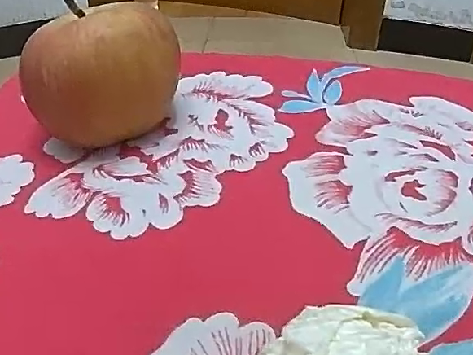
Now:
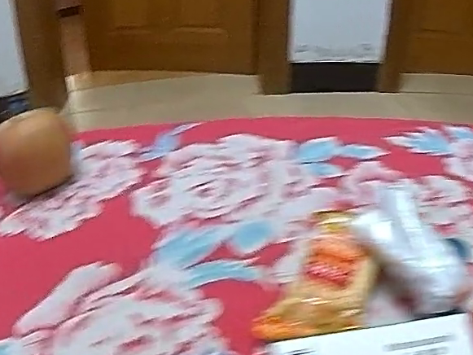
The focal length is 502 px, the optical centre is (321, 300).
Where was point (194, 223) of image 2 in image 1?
[411, 251]
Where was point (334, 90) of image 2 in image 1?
[425, 54]
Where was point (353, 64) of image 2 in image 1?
[450, 30]
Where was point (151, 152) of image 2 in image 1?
[300, 101]
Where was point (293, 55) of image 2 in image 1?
[387, 10]
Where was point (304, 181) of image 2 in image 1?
out of view
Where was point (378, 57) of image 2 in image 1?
out of view
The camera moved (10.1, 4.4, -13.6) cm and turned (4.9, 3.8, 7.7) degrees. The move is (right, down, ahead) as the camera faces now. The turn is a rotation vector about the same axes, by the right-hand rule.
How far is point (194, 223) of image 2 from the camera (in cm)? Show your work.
Match in image 1: (411, 251)
Lens distortion: small
With the camera's turn undone = (411, 251) rotated by (-4.9, -3.8, -7.7) degrees = (372, 285)
Shift in x = 372 - 194 = 178 px
Pixels from centre = 372 - 321 = 51 px
Depth = (focal length * move right - pixels from centre * move ahead) / shift = (502 * 10.1 - 51 * (-13.6)) / 178 = (5070.2 - (-693.6)) / 178 = 5763.8 / 178 = 32.4 cm
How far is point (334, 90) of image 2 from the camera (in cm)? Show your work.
Match in image 1: (425, 54)
Lens distortion: too large to triangulate
Depth by eye: about 181.2 cm
